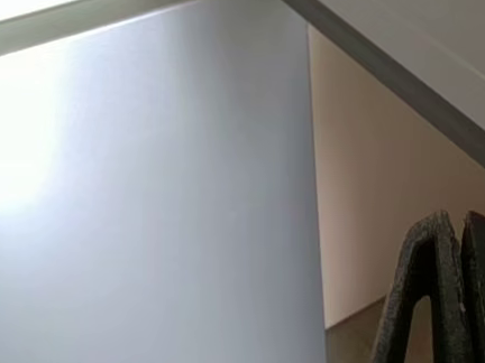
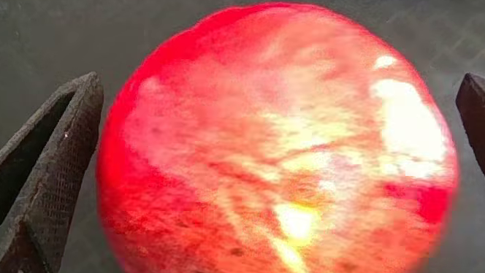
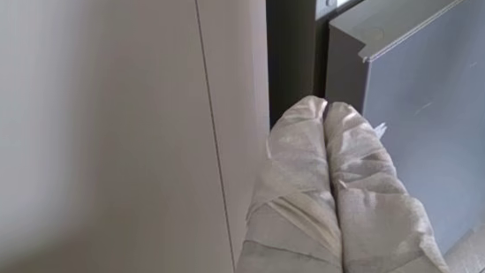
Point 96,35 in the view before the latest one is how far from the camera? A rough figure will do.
About 18 cm
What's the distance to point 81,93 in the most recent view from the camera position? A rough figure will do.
About 39 cm
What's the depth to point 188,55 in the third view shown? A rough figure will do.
About 44 cm
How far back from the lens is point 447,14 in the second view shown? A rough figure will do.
About 17 cm
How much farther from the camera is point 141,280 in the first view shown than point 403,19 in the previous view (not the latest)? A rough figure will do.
70 cm
